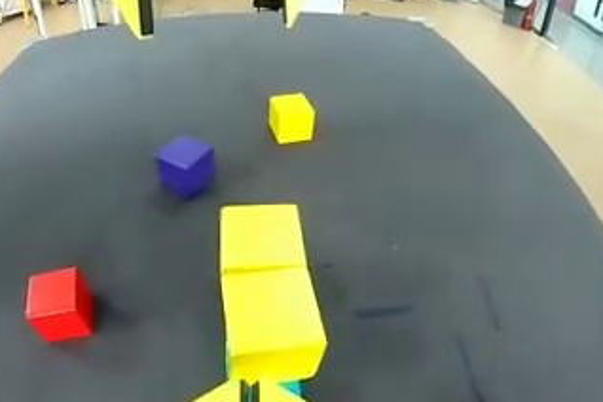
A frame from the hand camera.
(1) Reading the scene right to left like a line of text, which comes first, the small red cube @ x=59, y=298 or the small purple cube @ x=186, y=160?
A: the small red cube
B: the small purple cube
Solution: B: the small purple cube
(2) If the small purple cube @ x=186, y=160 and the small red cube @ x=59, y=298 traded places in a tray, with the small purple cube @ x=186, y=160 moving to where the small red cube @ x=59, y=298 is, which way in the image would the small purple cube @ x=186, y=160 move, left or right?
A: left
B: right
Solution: A: left
